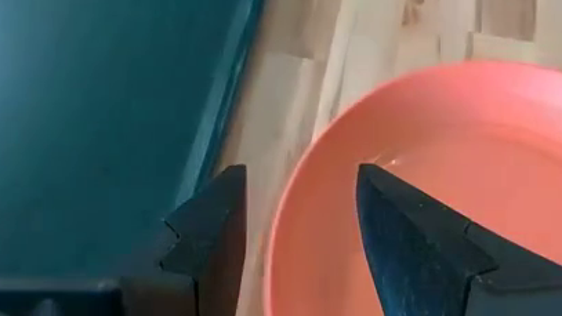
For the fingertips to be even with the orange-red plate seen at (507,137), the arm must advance 6.0 inches.
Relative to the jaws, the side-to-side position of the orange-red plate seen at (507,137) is 5.4 inches to the right.
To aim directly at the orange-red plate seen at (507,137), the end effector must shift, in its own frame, down.
